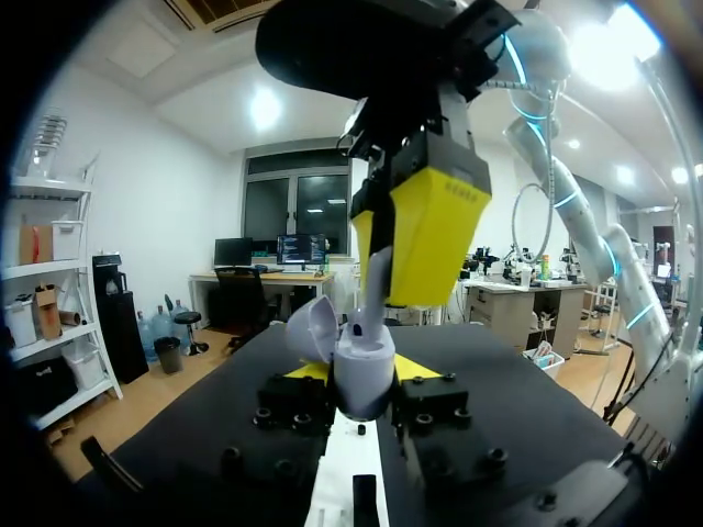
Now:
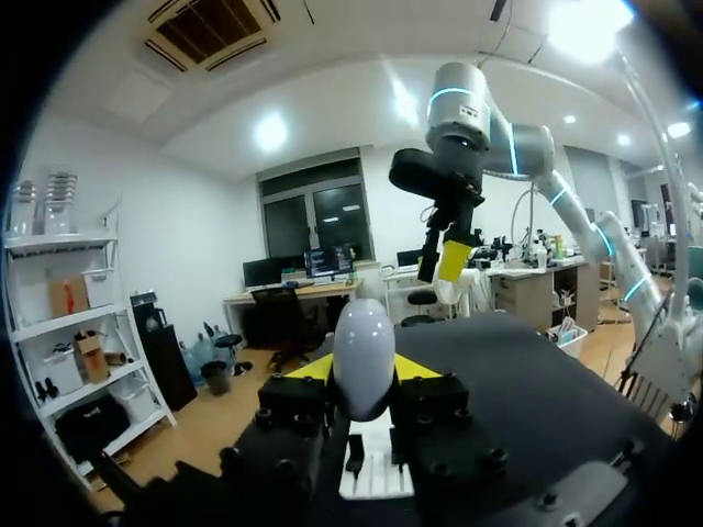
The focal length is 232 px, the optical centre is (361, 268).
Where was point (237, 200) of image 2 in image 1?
[221, 174]
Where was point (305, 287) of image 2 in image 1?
[274, 272]
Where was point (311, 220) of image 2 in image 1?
[291, 205]
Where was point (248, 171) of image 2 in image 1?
[237, 146]
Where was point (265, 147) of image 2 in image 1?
[257, 123]
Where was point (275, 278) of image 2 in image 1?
[245, 259]
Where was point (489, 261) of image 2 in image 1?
[468, 272]
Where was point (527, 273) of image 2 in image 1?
[508, 289]
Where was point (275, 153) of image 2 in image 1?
[266, 130]
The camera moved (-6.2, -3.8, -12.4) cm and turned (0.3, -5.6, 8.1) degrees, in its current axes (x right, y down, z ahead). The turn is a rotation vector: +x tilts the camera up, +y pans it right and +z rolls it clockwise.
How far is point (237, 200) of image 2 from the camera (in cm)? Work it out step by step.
Match in image 1: (221, 174)
Lens distortion: too large to triangulate
Depth by eye ≈ 301.7 cm
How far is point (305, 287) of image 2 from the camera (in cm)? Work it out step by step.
Match in image 1: (274, 272)
Lens distortion: small
With the camera's turn undone = (274, 272) rotated by (-0.3, 5.6, -8.1) degrees = (300, 283)
Parallax in x = 300 - 305 = -5 px, too small to triangulate
Depth by eye ≈ 263.8 cm
